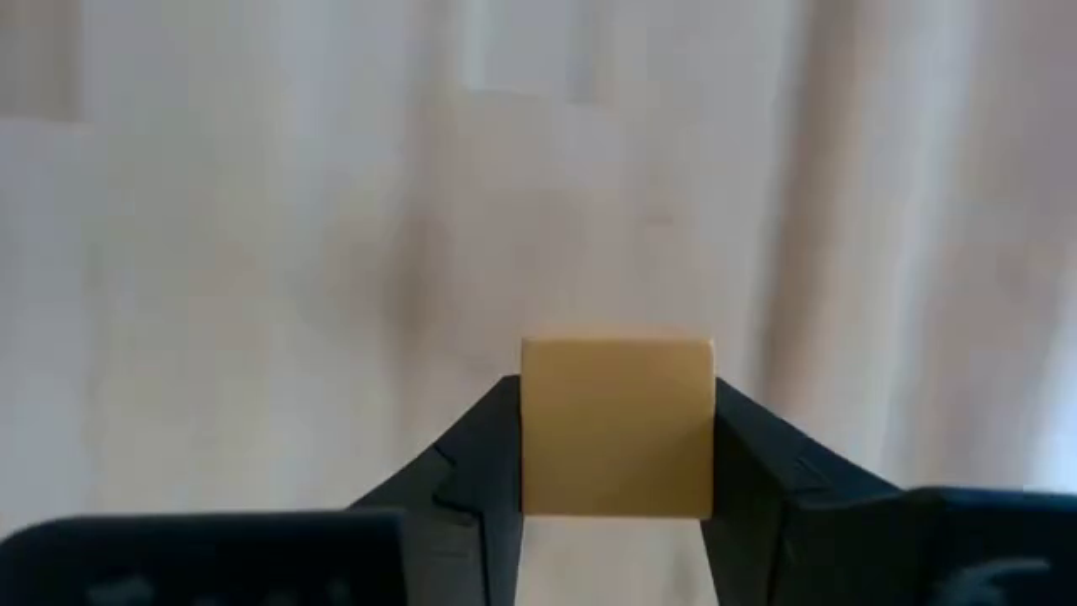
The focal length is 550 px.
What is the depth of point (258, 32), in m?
0.14
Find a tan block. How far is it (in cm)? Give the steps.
Location: (615, 393)
Endpoints: (522, 428), (712, 428)
Size in pixels = 712 - 522 = 190 px
Actual size ~ 3.0 cm
Distance from the camera = focal length * actual size / size in pixels = 550 * 3.0 / 190 = 8.7 cm
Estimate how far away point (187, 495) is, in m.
0.15
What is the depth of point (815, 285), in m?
0.15
